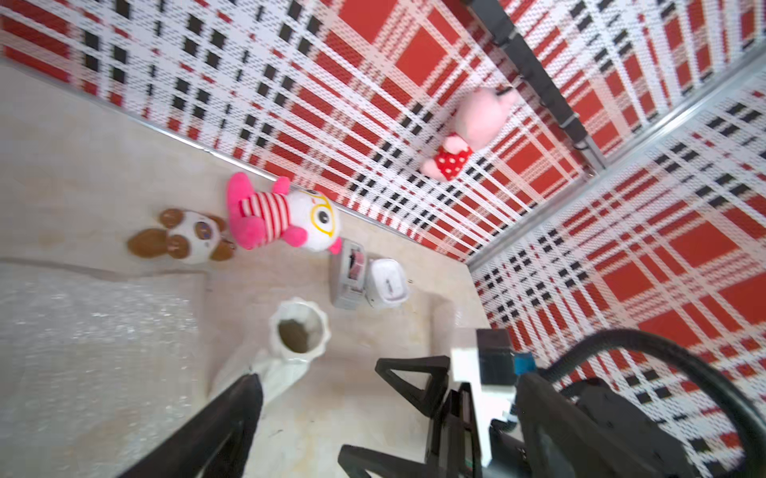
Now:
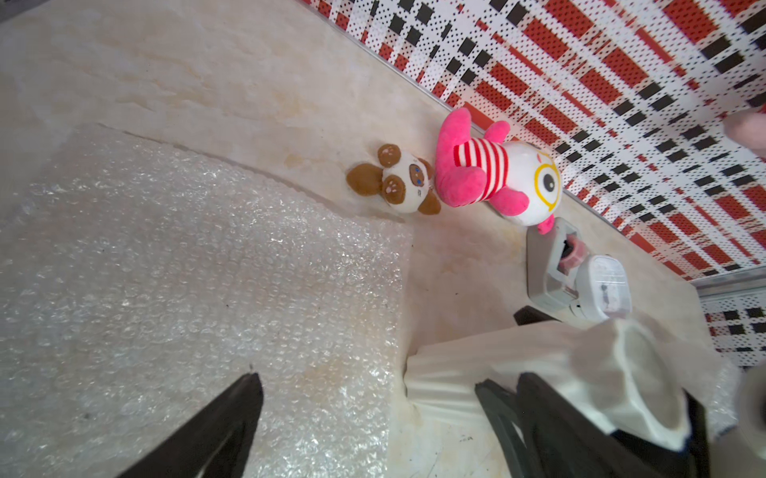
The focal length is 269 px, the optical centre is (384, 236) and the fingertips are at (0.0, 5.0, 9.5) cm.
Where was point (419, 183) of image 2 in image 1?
[206, 236]
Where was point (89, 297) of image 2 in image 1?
out of view
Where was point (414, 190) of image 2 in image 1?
[201, 243]
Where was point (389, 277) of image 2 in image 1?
[180, 323]
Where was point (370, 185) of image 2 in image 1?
[154, 247]
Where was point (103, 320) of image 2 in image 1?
out of view
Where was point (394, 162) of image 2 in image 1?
[177, 223]
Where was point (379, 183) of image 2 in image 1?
[164, 243]
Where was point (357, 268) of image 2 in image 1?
[141, 324]
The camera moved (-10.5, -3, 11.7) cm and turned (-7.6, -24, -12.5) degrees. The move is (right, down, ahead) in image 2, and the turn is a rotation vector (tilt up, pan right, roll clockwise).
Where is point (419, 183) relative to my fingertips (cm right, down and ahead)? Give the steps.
Match in image 1: (206, 236)
Lens distortion: small
Without the rotation = (206, 236) rotated by (7.6, 24, 12.5) degrees = (344, 181)
Shift in x = 344 - 419 = -75 px
Pixels from centre = 344 - 384 = -40 px
Depth = (focal length · move right - pixels from centre · move ahead) / shift = (269 · (-10.5) - (-40) · 11.7) / (-75) = (-2824.5 - (-468)) / (-75) = -2356.5 / (-75) = 31.4 cm
Right of the camera ≈ 4.0 cm
Down from the camera ≈ -5.8 cm
Offset = (right, down, depth) - fingertips = (4.0, -5.8, 31.4) - (0.0, 5.0, 9.5) = (4.0, -10.8, 21.9) cm
Would closing now pinch that exact spot? no
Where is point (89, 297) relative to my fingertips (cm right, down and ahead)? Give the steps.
Match in image 1: out of view, so can't triangulate
Estimated depth ≈ 18.9 cm
Right of the camera ≈ -20.9 cm
Down from the camera ≈ 4.1 cm
Offset = (right, down, depth) - fingertips = (-20.9, 4.1, 18.9) - (0.0, 5.0, 9.5) = (-20.9, -0.9, 9.4) cm
Would closing now pinch that exact spot? no
